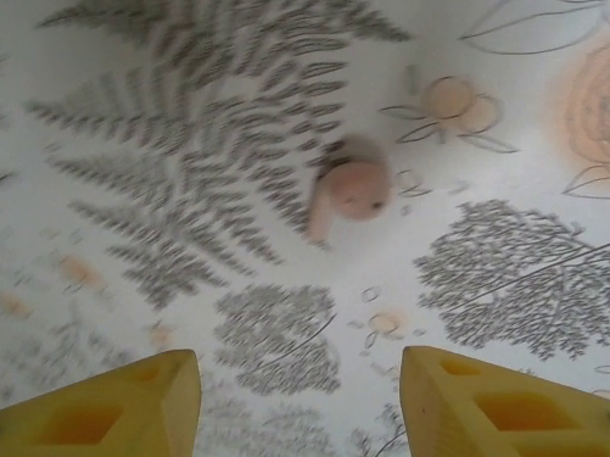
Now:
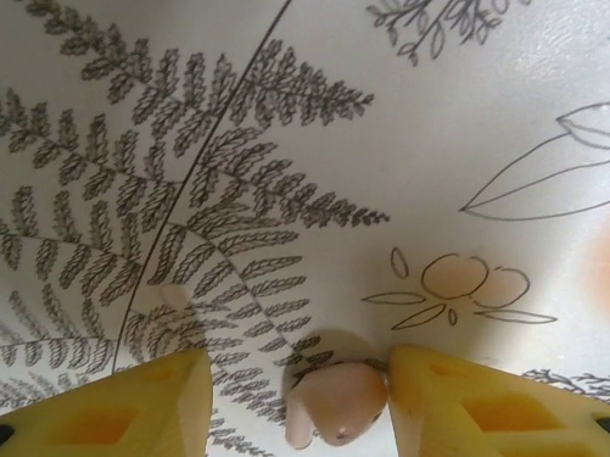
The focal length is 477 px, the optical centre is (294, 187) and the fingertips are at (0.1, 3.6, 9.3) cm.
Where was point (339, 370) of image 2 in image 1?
[358, 166]
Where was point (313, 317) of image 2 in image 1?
[343, 121]
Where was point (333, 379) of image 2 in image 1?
[352, 174]
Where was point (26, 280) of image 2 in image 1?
[144, 60]
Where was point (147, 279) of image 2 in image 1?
[233, 70]
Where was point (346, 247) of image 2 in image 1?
[378, 60]
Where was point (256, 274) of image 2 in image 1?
[310, 75]
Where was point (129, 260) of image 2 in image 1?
[225, 50]
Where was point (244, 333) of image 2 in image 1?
[289, 130]
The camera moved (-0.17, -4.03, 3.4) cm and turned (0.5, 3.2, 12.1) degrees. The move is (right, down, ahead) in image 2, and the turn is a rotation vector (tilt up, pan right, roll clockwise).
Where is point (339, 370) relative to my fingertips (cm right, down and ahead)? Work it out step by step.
In image 1: (358, 166)
Lens distortion: small
With the camera's turn undone = (358, 166) rotated by (-0.5, -3.2, -12.1) degrees = (326, 160)
Parallax in y = 160 − 370 = -210 px
Pixels from centre = 160 − 187 = -27 px
Depth = (focal length × move down − pixels from centre × move ahead) / parallax = (477 × (-4.03) − (-27) × 3.4) / (-210) = (-1922.31 − (-91.8)) / (-210) = -1830.51 / (-210) = 8.7 cm
Right of the camera = (x − centre x) × depth / focal length = (339 − 294) × 8.7 / 477 = 0.8 cm
Down from the camera = (y − centre y) × depth / focal length = (370 − 187) × 8.7 / 477 = 3.3 cm
Offset = (right, down, depth) − fingertips = (0.8, 3.3, 8.7) − (0.1, 3.6, 9.3) = (0.7, -0.3, -0.6) cm
Between the fingers? yes
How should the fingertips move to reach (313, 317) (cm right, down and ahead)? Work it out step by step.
In image 1: (343, 121)
Lens distortion: small
With the camera's turn undone = (343, 121) rotated by (-0.5, -3.2, -12.1) degrees = (302, 119)
Parallax in y = 119 − 317 = -198 px
Pixels from centre = 119 − 187 = -68 px
Depth = (focal length × move down − pixels from centre × move ahead) / parallax = (477 × (-4.03) − (-68) × 3.4) / (-198) = (-1922.31 − (-231.2)) / (-198) = -1691.11 / (-198) = 8.5 cm
Right of the camera = (x − centre x) × depth / focal length = (313 − 294) × 8.5 / 477 = 0.3 cm
Down from the camera = (y − centre y) × depth / focal length = (317 − 187) × 8.5 / 477 = 2.3 cm
Offset = (right, down, depth) − fingertips = (0.3, 2.3, 8.5) − (0.1, 3.6, 9.3) = (0.2, -1.3, -0.8) cm
Between the fingers? maybe
